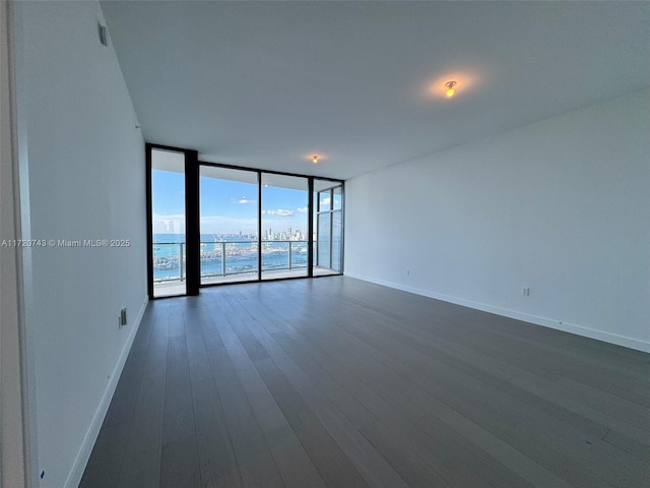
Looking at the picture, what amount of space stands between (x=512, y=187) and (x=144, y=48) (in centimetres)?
443

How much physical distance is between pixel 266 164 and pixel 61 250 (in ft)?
14.9

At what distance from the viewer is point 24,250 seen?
2.47 ft

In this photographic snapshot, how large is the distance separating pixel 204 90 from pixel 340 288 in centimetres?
400

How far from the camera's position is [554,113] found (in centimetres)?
301

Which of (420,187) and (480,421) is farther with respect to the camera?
(420,187)

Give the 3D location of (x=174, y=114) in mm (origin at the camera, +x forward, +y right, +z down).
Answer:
(3053, -1866, -1602)

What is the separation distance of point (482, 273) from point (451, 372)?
234 cm

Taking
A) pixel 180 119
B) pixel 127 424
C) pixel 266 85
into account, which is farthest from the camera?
pixel 180 119

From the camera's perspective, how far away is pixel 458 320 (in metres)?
3.32

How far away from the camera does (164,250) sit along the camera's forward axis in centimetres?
452

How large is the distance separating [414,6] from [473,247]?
3.36 metres

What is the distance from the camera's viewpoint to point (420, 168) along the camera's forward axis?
15.6ft

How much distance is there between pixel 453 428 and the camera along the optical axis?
146cm

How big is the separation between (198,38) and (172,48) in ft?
0.94

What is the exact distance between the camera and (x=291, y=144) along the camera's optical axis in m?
4.08

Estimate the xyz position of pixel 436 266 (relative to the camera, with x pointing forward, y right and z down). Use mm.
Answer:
(4520, 2037, 418)

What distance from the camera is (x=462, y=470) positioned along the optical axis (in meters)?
1.20

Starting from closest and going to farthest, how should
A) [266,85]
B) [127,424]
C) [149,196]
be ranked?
1. [127,424]
2. [266,85]
3. [149,196]

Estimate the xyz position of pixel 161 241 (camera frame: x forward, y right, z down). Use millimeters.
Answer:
(4363, -2882, -45)

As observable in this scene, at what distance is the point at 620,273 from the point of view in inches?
104

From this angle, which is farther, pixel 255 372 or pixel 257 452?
pixel 255 372

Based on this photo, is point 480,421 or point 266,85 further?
point 266,85
